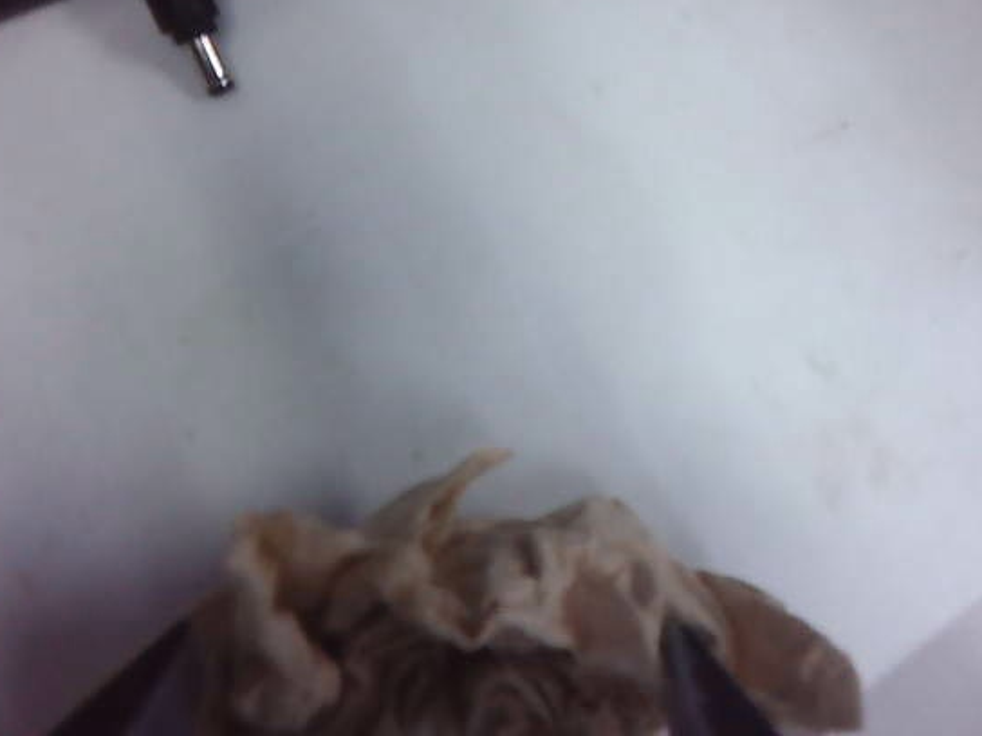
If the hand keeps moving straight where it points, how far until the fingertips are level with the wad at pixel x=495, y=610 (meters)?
0.009

